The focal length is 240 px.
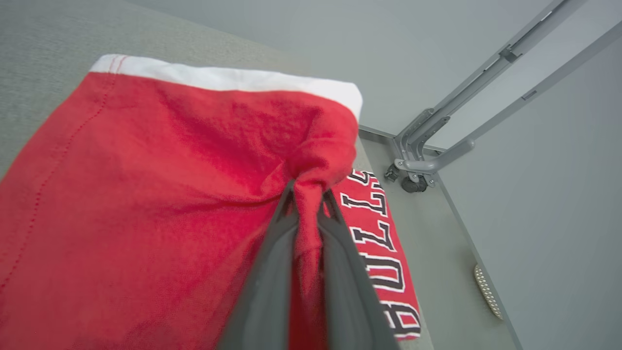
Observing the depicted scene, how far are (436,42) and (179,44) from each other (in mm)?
695

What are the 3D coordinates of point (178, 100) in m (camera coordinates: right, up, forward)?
(-0.061, 0.033, 0.111)

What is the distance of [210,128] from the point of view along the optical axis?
4.28 inches

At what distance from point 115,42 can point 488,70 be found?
0.978 m

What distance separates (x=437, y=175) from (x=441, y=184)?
0.149ft

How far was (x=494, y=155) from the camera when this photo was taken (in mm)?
791

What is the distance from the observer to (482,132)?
83.4 centimetres

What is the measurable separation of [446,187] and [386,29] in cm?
60.2

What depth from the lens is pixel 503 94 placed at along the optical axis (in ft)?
2.569

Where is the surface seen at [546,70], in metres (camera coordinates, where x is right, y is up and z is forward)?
(0.715, 0.301, 0.685)

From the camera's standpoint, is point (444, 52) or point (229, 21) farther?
point (444, 52)

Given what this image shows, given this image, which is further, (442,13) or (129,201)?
(442,13)

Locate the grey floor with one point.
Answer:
[451, 252]

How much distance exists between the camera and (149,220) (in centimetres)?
9.5

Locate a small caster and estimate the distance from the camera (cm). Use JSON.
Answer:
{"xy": [414, 184], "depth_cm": 87.6}

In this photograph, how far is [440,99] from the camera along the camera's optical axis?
0.865 meters

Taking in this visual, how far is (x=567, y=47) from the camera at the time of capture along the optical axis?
2.108 ft

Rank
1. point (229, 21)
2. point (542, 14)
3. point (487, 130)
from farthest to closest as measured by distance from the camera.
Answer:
1. point (487, 130)
2. point (542, 14)
3. point (229, 21)

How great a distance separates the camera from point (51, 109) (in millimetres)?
147
